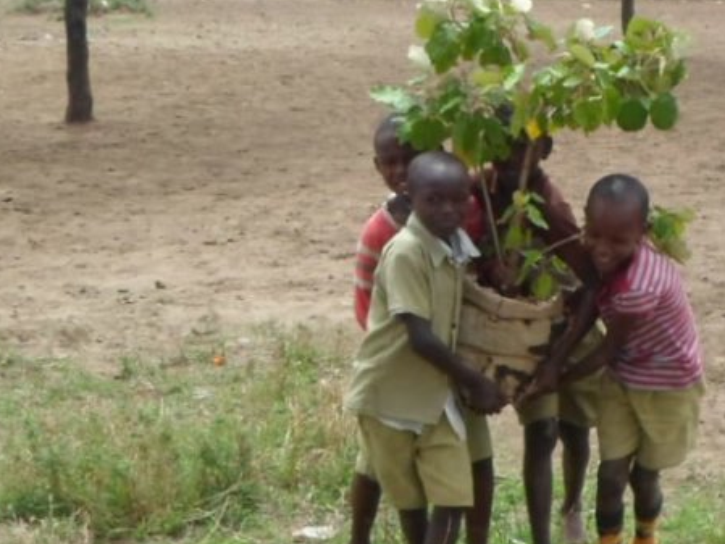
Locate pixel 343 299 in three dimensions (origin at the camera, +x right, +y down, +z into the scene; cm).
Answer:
(-8, 12, 723)

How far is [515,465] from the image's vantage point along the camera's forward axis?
5183 millimetres

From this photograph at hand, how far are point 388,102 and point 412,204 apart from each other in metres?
0.27

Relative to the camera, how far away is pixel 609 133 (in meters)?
11.8

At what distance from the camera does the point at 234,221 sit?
8.95 metres

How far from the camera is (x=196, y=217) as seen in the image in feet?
29.9

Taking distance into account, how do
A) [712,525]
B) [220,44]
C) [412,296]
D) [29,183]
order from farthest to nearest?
[220,44] > [29,183] > [712,525] > [412,296]

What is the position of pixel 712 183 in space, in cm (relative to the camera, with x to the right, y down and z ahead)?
(212, -54, 980)

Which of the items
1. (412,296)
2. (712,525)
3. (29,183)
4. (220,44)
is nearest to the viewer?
(412,296)

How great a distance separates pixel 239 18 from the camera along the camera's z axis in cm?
2164

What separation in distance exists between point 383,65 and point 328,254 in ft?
26.3

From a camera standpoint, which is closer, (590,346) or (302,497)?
(590,346)

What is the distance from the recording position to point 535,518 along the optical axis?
4146mm

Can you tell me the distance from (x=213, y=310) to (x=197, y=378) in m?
1.00

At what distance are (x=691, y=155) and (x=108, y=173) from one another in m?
3.82

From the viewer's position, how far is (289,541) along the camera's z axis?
15.0 ft

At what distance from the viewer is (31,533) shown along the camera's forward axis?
4.45 m

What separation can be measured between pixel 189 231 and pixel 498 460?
3.85 meters

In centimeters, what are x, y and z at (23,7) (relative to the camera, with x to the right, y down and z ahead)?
(-455, -355, 2239)

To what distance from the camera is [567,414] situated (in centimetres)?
426

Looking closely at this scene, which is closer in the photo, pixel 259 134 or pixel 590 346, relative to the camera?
pixel 590 346

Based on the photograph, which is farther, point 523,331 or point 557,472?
point 557,472

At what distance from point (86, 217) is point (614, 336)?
5624 millimetres
